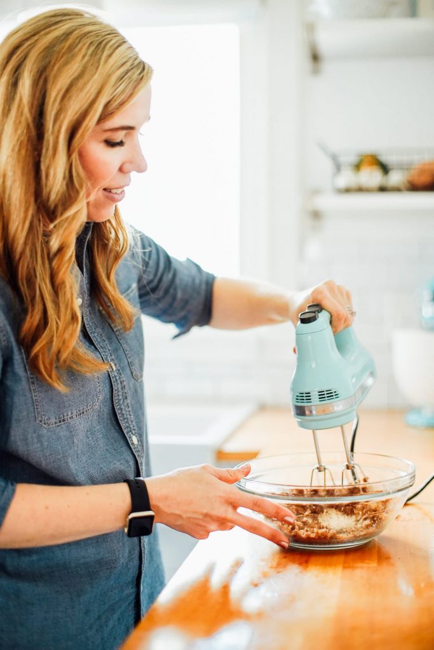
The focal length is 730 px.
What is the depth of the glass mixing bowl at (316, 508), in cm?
111.1
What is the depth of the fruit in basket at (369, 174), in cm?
224.2
